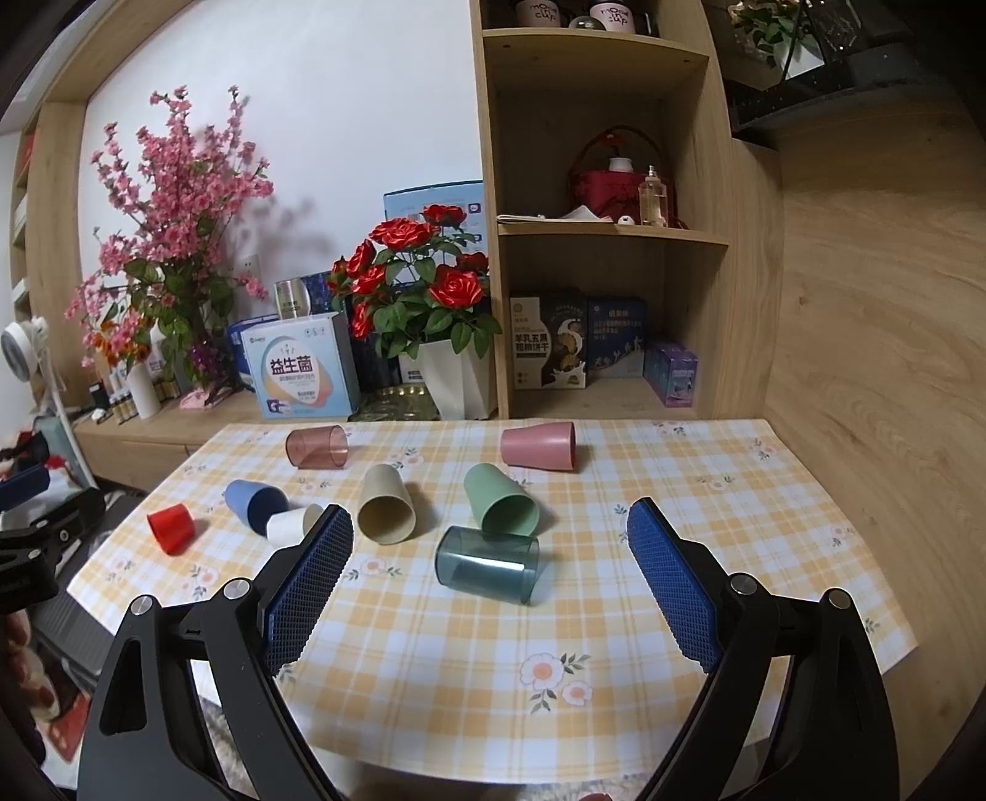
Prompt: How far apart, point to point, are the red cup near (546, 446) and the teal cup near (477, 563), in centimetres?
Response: 23.4 centimetres

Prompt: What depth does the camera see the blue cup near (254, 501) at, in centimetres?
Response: 42.4 centimetres

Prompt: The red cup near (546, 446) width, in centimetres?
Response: 6.5 centimetres

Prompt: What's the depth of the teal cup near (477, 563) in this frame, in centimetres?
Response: 33.8 centimetres

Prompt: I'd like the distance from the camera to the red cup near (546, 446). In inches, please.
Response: 20.9 inches

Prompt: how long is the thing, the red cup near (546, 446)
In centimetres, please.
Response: 10.9 centimetres

